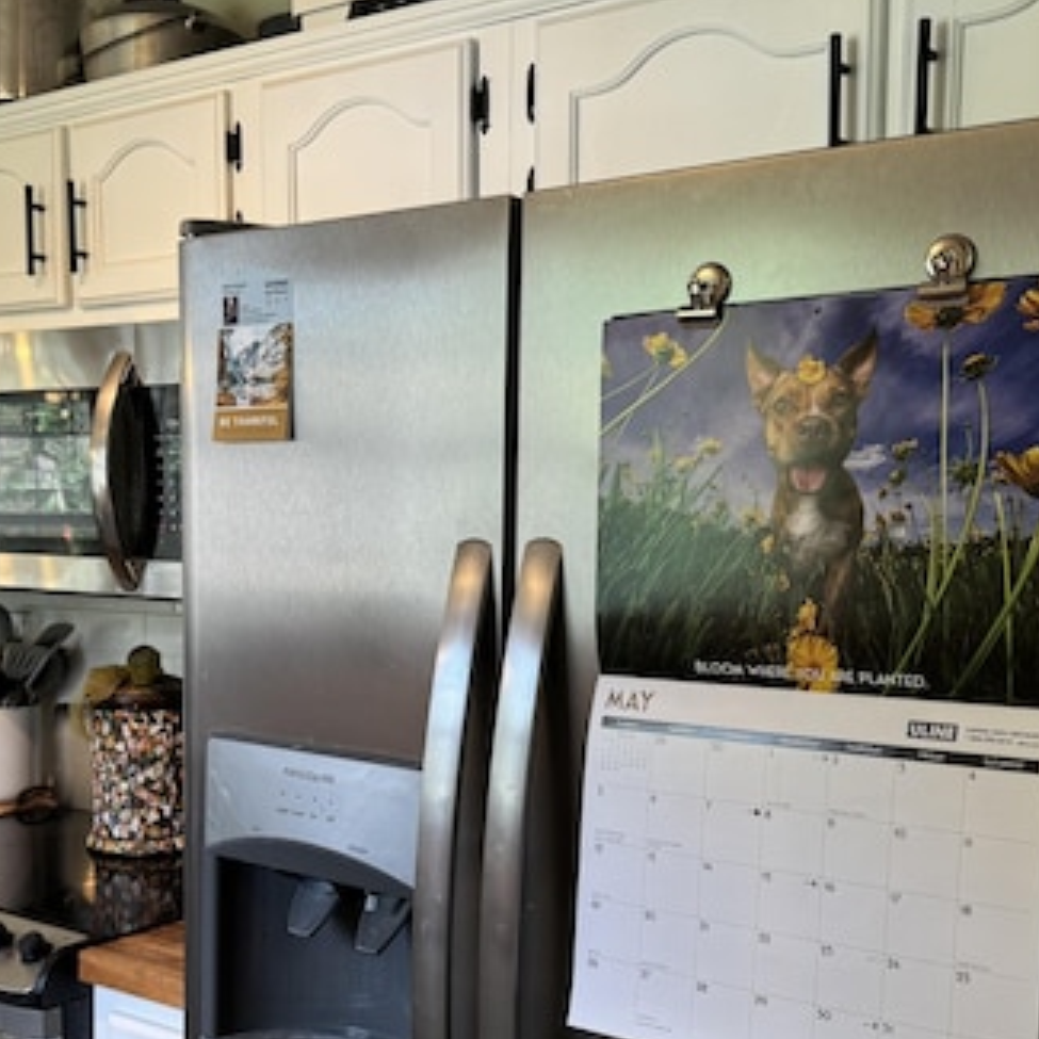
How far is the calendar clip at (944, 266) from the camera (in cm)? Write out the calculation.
Endpoints: (948, 233), (948, 299)
Real span ≈ 4.6 cm
Span in pixels = 299 - 233 = 66 px
Focal length ≈ 1390 px
Depth = focal length · real span / span in pixels = 1390 · 4.6 / 66 = 96.9 cm
